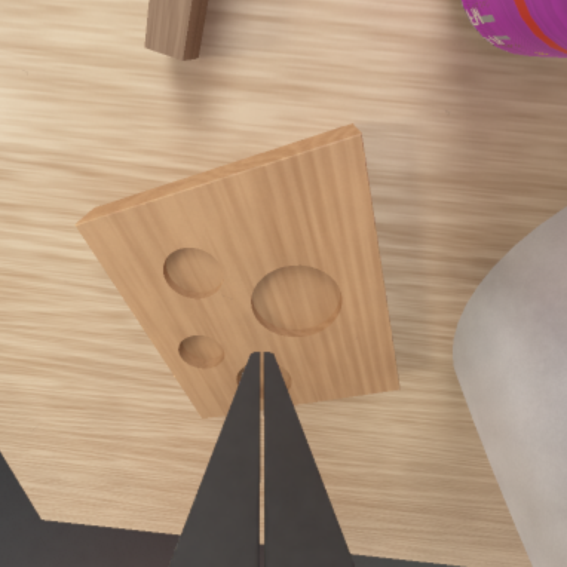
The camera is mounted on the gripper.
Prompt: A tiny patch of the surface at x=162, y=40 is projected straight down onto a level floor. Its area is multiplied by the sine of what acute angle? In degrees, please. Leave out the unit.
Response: 90

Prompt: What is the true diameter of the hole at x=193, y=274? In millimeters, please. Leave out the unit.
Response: 26

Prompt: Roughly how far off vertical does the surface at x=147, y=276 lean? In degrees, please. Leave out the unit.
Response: 90

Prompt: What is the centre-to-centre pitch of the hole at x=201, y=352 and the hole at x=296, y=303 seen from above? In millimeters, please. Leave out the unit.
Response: 56

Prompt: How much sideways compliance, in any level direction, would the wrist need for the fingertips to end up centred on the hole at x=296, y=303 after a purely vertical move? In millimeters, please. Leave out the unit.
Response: 15

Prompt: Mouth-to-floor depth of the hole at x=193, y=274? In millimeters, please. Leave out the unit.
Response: 5

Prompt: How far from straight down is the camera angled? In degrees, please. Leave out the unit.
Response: 34

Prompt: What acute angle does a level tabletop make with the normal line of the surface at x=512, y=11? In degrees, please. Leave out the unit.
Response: 0

